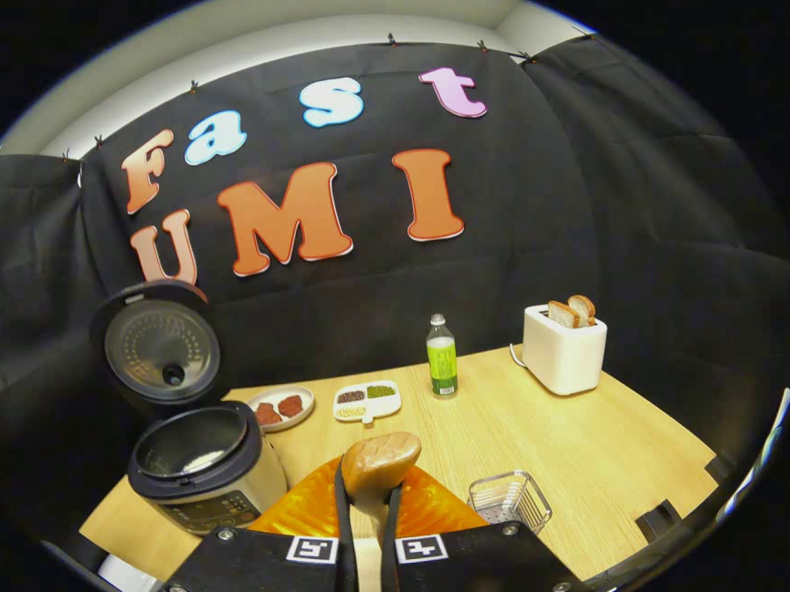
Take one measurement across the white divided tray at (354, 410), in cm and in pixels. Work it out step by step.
True span ≈ 16.5 cm
Edges: (333, 407), (400, 398)
Span in the image = sqrt((400 - 333)^2 + (407 - 398)^2) = 68 px
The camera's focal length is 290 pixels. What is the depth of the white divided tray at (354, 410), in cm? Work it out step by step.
Depth = focal length * true span / span in the image = 290 * 16.5 / 68 = 70.4 cm
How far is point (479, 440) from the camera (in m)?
0.457
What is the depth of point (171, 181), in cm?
71.2
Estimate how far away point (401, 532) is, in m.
0.073
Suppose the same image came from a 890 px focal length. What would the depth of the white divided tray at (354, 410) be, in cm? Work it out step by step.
Depth = focal length * true span / span in the image = 890 * 16.5 / 68 = 216.0 cm
